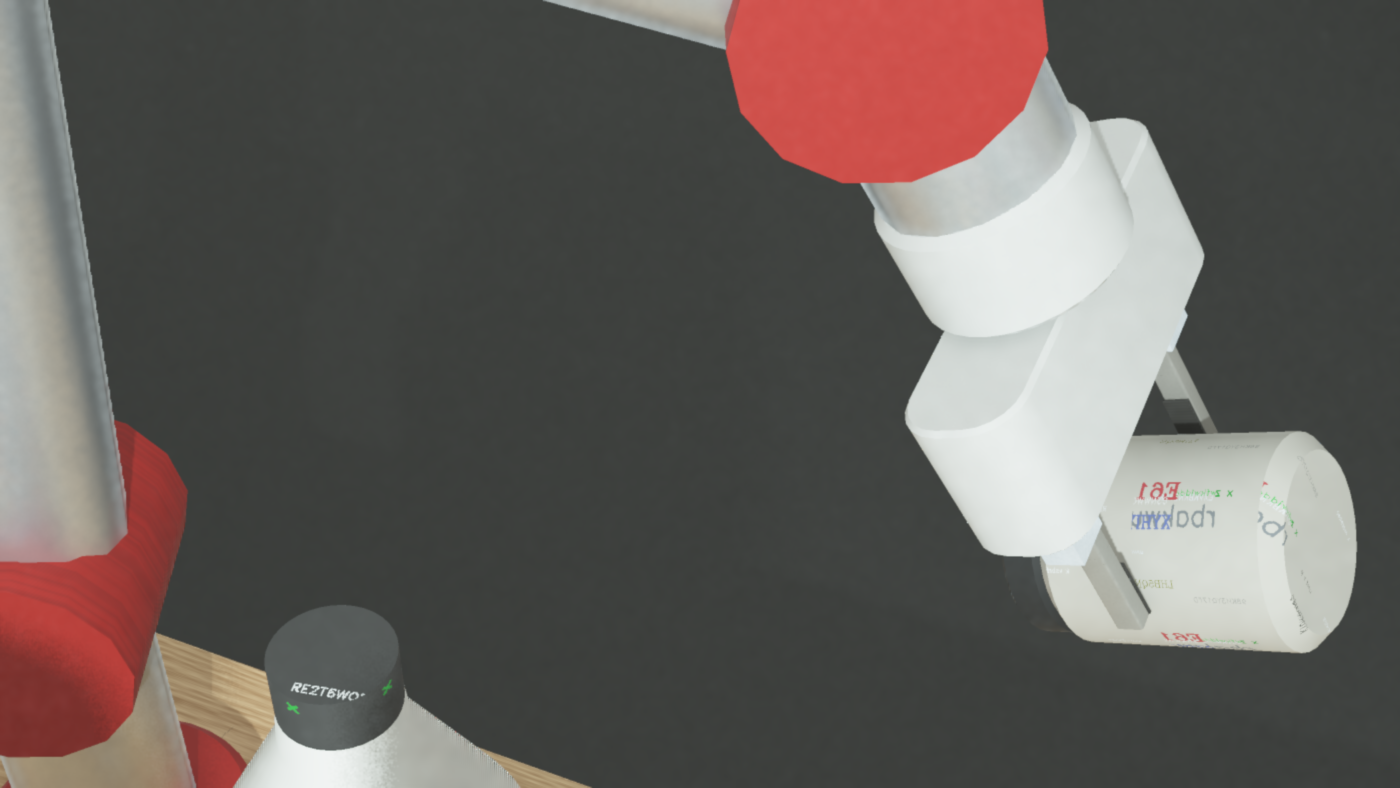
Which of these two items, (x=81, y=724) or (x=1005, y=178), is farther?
(x=81, y=724)

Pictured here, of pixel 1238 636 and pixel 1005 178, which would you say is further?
pixel 1238 636

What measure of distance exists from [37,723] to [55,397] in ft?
0.415

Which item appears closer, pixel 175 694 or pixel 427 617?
pixel 175 694

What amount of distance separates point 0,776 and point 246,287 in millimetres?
1325

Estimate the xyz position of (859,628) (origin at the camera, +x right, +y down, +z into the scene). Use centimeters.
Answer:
(14.6, 21.4, 165.9)

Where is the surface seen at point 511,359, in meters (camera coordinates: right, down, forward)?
(-0.203, -0.037, 1.952)

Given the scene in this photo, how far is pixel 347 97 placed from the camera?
236.2cm

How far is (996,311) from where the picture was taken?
52.5 cm

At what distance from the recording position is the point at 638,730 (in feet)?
5.134

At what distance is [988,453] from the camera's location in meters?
0.515

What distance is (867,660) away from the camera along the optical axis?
5.347 feet

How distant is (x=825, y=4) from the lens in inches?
17.88

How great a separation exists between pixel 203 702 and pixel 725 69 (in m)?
1.747

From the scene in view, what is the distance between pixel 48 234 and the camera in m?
0.514

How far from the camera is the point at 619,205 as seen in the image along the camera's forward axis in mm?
2180

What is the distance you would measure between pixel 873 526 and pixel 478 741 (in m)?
0.448

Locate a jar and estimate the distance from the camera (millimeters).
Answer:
(1213, 546), 575 millimeters
